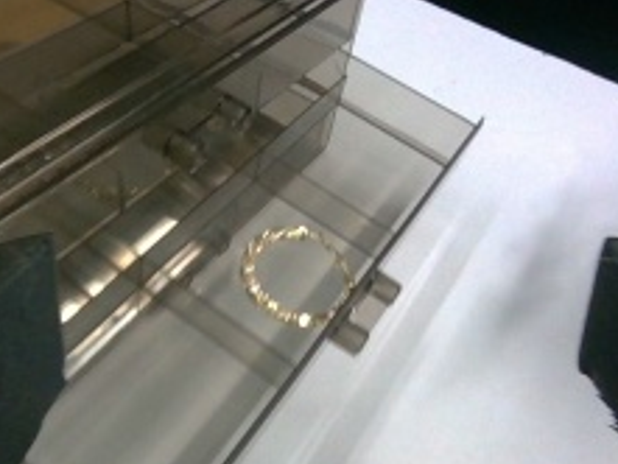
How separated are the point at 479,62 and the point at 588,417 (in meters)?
0.257

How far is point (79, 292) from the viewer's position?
191 millimetres

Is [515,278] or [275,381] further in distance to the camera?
[515,278]

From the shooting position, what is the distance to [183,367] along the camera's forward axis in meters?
0.236

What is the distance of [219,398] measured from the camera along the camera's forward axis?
9.08 inches

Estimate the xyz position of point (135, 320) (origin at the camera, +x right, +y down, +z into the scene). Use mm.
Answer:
(-70, 36, 240)

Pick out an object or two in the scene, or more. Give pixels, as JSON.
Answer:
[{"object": "gold chain bracelet", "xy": [297, 275]}]

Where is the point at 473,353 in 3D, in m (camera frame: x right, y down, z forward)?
(0.071, 0.053, 0.267)

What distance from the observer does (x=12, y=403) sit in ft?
0.245

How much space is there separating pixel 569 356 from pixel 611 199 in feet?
0.391

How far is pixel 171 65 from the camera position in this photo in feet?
0.620

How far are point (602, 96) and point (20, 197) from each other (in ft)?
1.297

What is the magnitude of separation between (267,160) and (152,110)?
0.299 feet

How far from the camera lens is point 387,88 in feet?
0.935

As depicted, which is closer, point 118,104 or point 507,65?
point 118,104

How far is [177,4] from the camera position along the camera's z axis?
280 millimetres

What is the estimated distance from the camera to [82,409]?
21.7cm

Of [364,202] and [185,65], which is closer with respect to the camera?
[185,65]
